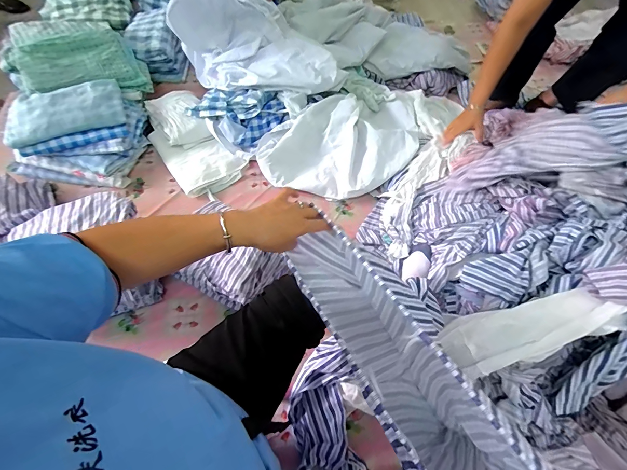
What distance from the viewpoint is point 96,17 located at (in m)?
1.472

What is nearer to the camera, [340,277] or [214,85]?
[340,277]

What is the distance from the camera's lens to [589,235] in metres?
0.721

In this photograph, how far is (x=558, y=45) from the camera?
154.9 centimetres

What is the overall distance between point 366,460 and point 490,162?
845 millimetres

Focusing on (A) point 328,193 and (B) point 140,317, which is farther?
(A) point 328,193

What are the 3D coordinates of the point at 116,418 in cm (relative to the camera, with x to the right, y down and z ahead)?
(-14.0, 13.0, 21.8)

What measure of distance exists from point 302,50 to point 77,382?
1.304 m

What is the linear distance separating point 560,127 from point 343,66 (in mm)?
830

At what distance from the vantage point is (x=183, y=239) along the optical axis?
1.257 ft

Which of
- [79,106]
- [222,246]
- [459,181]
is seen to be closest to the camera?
[222,246]

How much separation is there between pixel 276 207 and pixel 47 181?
1.131m

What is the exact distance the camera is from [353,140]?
1.101 metres

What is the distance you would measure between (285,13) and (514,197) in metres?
1.265

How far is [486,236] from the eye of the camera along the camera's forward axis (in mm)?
817

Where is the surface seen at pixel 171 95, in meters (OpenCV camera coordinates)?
(-0.590, -0.577, 1.267)

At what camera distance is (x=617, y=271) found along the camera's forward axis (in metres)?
0.675

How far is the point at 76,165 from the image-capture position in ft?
3.555

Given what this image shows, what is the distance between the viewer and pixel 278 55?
1214 mm

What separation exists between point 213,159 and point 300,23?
0.776 meters

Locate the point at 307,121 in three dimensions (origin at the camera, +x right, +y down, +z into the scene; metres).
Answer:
(-0.023, -0.410, 1.103)

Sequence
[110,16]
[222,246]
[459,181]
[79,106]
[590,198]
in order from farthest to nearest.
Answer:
[110,16] → [79,106] → [459,181] → [590,198] → [222,246]

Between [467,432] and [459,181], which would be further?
[459,181]
